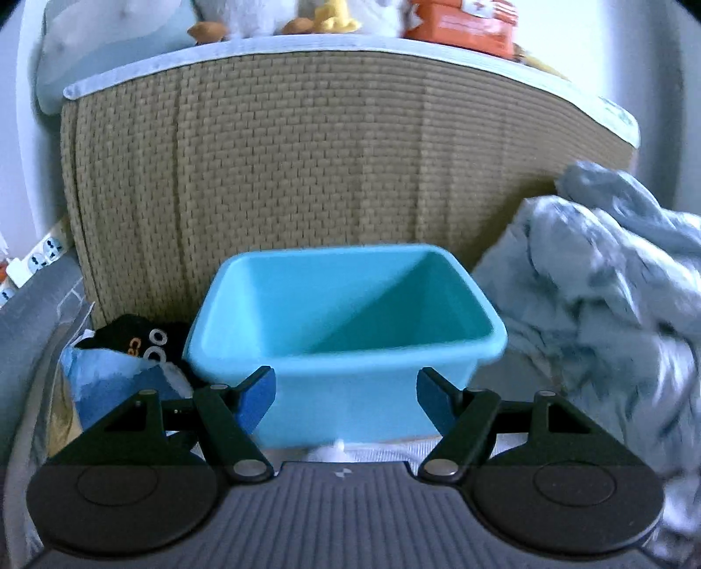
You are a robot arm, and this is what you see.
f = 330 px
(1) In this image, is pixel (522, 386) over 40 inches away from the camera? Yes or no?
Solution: No
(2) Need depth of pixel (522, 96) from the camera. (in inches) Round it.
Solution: 16
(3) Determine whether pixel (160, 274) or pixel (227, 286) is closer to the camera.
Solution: pixel (227, 286)
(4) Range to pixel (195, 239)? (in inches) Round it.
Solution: 16
